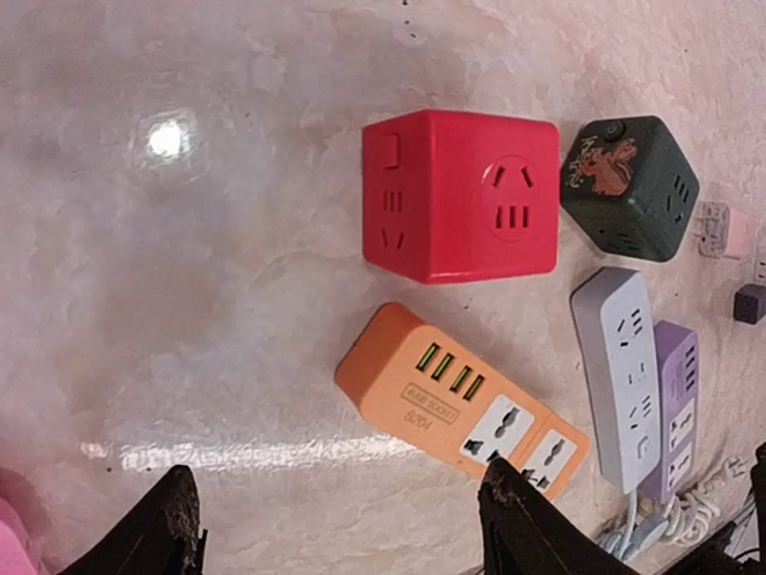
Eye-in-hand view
For the jaws to reach the red cube seen at (459, 195), they need to travel four centimetres right, four centimetres up and eight centimetres forward.
